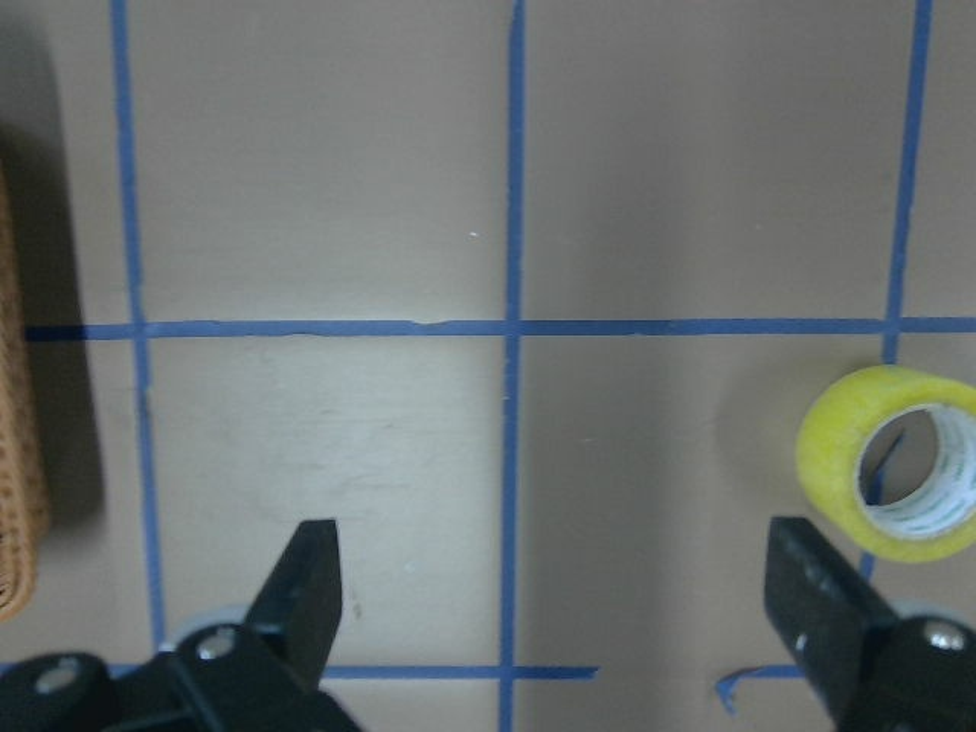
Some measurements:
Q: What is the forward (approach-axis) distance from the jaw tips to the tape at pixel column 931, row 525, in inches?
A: To be level with the tape at pixel column 931, row 525, the gripper must still advance 10.3 in.
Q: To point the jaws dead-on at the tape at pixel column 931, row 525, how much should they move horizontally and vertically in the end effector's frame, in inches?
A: To line the gripper up with the tape at pixel column 931, row 525 in its own frame, it should move 9.6 in right and 4.5 in down.
